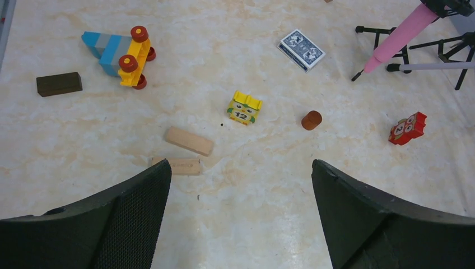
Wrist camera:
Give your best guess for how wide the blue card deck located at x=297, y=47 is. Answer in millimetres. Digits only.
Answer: 89
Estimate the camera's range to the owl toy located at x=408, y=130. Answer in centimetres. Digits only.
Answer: 45.9
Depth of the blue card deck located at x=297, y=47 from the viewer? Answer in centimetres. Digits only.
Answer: 52.8
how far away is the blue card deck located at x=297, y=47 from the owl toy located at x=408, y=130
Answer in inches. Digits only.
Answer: 10.9
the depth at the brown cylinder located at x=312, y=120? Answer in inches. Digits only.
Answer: 17.7
